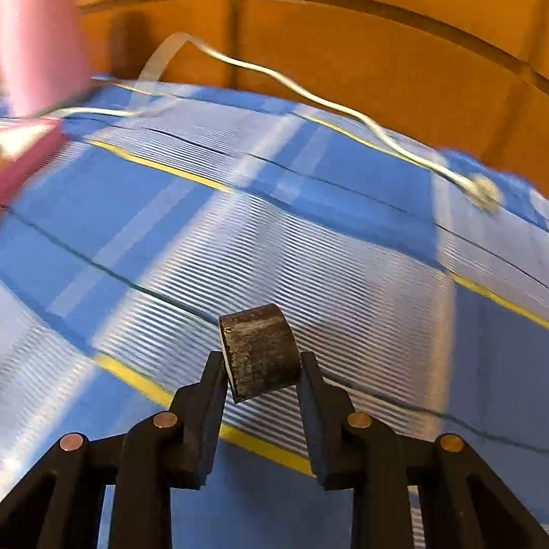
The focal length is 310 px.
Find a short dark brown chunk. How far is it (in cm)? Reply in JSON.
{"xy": [260, 354], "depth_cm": 10.3}
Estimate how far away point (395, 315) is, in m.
0.18
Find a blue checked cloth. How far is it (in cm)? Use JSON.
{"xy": [319, 253], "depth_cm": 20.3}
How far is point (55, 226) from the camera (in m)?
0.20
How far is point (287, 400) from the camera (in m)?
0.14
